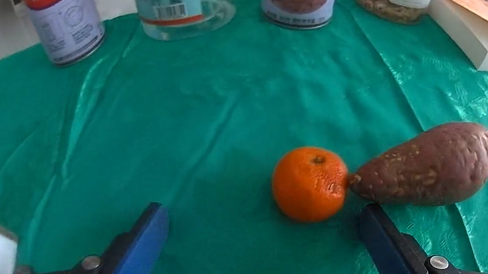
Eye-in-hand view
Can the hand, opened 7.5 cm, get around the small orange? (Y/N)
Y.
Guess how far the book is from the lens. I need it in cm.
Around 19.0 cm.
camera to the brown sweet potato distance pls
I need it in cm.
Around 9.5 cm.
